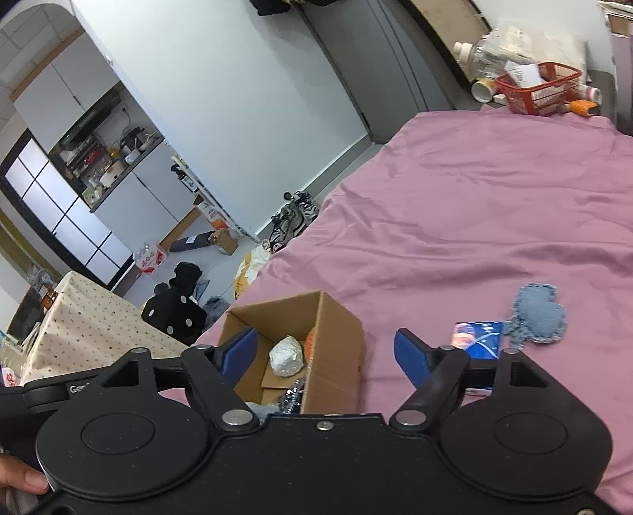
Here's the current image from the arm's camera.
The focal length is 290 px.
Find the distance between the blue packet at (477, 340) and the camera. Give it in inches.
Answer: From the lens, the blue packet at (477, 340) is about 9.4 in away.
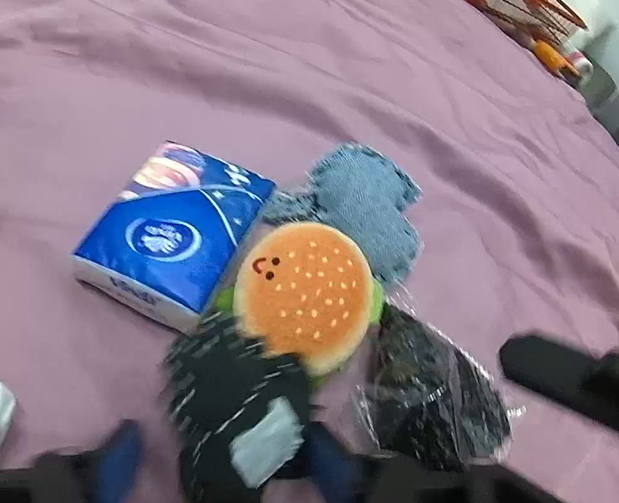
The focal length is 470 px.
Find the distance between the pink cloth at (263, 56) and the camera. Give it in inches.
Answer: From the lens, the pink cloth at (263, 56) is about 10.0 in away.
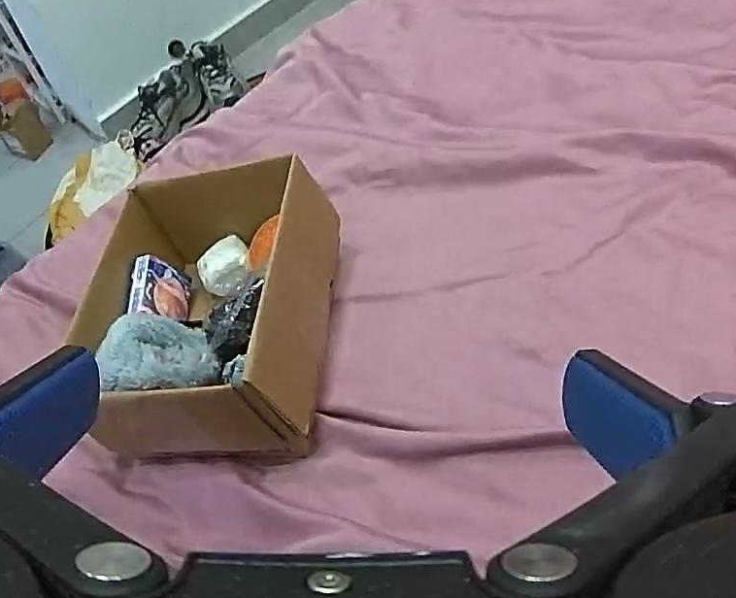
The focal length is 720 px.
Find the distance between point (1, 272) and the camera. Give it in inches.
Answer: From the lens, point (1, 272) is about 54.1 in away.
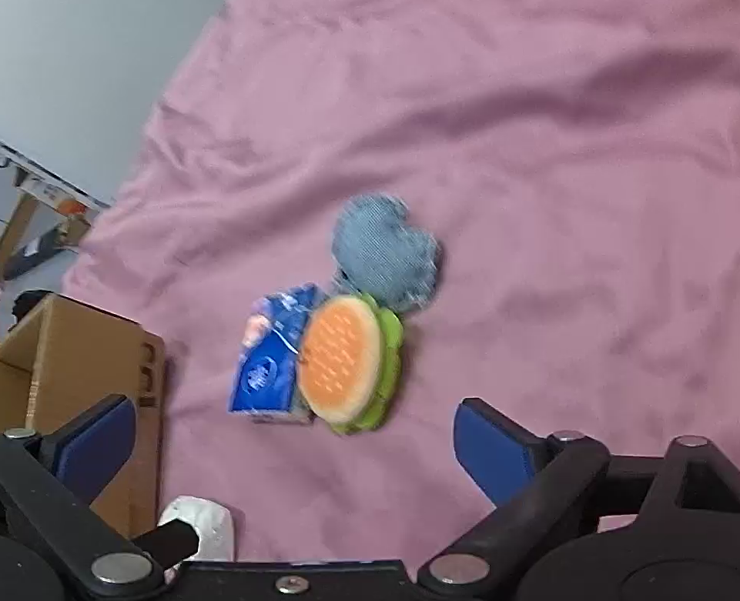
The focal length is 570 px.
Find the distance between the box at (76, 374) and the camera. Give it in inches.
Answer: From the lens, the box at (76, 374) is about 12.6 in away.
